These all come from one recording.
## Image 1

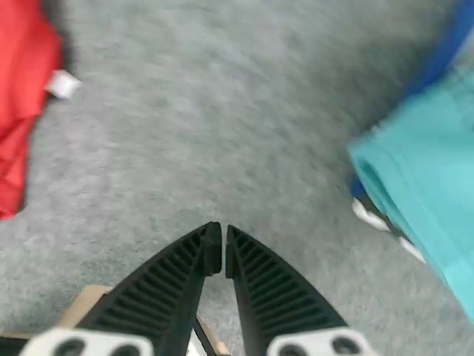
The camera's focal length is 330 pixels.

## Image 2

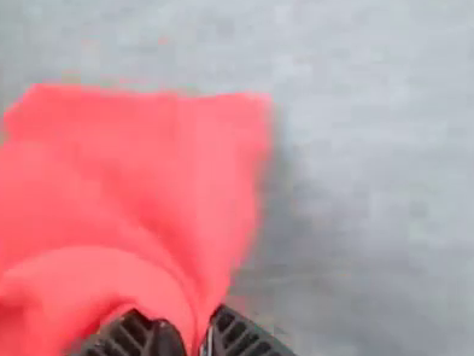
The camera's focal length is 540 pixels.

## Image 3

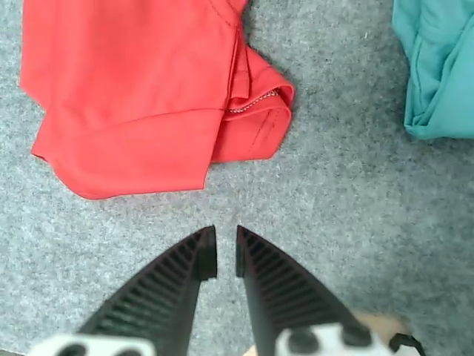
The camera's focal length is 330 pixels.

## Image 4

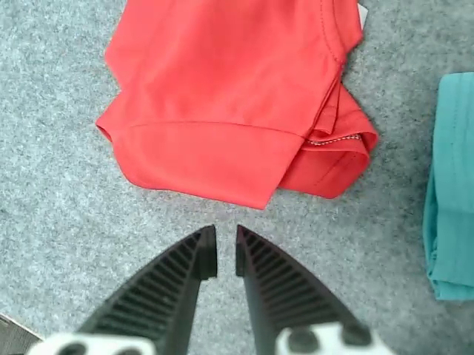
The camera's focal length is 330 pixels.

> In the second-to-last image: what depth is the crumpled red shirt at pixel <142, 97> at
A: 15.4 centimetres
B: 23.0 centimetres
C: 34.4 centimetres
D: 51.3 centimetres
B
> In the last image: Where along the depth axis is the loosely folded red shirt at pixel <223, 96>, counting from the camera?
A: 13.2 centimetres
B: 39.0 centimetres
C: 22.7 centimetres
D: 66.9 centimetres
C
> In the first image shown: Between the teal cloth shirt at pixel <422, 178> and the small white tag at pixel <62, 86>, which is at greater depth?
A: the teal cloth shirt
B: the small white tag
B
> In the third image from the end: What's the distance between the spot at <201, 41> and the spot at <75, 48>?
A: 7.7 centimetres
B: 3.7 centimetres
A
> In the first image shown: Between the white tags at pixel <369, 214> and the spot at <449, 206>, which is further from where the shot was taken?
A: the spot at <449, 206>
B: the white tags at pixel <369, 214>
B
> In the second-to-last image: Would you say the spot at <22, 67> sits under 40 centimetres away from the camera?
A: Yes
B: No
A
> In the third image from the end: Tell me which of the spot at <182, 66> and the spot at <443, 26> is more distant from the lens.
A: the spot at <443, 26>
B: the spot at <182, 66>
A
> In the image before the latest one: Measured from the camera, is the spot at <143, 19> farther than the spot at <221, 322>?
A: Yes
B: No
B
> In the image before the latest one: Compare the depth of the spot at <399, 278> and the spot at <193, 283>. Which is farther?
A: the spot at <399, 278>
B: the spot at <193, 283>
A
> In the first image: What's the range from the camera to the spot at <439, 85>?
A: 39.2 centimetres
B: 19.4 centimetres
B
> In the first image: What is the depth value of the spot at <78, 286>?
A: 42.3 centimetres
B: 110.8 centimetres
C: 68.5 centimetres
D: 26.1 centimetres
D
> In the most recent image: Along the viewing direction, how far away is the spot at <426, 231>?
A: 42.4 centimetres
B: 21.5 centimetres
B
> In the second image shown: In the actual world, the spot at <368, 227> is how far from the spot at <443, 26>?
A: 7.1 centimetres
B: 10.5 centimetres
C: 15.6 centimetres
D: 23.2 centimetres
C
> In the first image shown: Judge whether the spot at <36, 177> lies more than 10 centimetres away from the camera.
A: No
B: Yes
B
